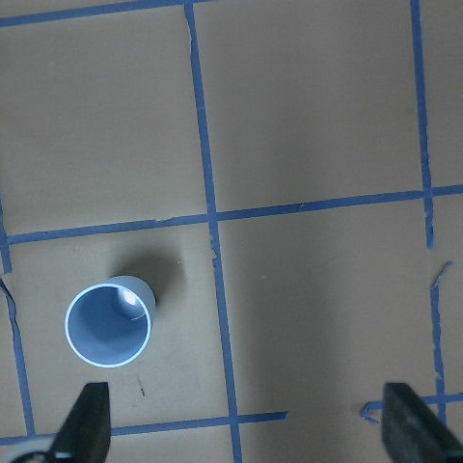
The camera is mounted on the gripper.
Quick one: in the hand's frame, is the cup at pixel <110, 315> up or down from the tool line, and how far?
Down: 7.2 centimetres.

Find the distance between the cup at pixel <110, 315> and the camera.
50.3 centimetres.

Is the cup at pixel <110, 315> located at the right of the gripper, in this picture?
No.

